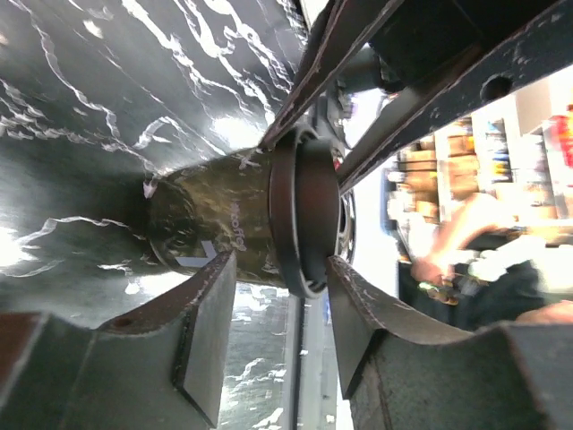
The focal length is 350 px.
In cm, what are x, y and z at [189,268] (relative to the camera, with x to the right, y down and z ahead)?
(-5.3, 2.7, 18.7)

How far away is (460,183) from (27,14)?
4.140m

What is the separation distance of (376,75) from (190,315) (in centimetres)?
50.0

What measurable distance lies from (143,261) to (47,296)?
0.175 ft

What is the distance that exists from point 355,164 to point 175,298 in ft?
0.294

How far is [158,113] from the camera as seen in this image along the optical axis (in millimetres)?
213

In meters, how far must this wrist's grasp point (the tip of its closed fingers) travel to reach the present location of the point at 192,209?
0.052

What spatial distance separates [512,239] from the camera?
110.7cm

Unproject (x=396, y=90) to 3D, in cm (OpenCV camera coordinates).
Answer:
(15.4, -18.2, 49.2)

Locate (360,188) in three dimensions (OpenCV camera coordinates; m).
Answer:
(0.136, -0.055, 0.653)

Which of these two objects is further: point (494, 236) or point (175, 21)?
point (494, 236)

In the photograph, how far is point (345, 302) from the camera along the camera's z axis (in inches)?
4.26

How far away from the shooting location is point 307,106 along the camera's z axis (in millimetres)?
138

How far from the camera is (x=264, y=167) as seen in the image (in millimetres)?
148

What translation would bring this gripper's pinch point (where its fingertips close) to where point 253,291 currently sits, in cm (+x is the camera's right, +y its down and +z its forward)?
(-2.7, 4.4, 15.1)

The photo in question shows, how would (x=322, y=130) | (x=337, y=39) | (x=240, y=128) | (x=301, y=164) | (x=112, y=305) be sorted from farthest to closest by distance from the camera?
(x=322, y=130), (x=240, y=128), (x=112, y=305), (x=301, y=164), (x=337, y=39)

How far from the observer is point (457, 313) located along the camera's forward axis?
1062mm

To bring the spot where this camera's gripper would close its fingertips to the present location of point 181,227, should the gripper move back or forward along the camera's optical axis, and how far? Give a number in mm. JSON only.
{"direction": "forward", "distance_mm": 23}

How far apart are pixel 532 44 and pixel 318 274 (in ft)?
0.363

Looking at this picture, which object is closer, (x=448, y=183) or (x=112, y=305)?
(x=112, y=305)

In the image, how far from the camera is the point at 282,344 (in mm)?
340

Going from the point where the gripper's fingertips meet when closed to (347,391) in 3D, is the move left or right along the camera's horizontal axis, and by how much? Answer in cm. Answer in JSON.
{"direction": "right", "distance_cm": 2.0}

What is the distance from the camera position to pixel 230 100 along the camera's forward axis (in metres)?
0.287

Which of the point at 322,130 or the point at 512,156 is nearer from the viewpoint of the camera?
the point at 322,130

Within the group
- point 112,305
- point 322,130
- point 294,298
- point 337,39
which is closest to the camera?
point 337,39

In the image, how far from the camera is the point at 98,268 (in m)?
0.171

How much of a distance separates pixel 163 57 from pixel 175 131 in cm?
4.6
